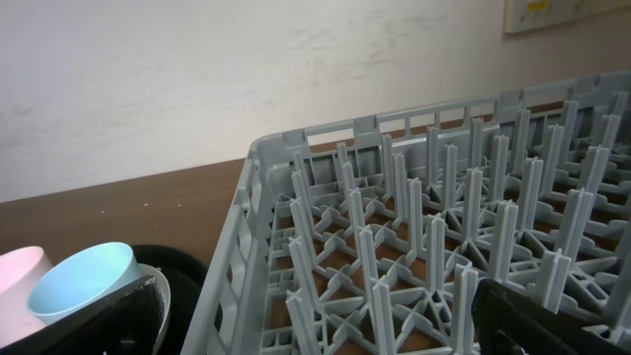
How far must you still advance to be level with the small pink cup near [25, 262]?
Approximately 0.165m.
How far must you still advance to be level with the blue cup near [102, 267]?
Approximately 0.153m.
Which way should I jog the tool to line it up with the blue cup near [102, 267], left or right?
Left.
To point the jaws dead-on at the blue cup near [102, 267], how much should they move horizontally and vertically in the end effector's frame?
Left by 0.191m, down by 0.122m.
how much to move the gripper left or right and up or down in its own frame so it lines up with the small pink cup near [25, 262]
Left by 0.273m, down by 0.127m.
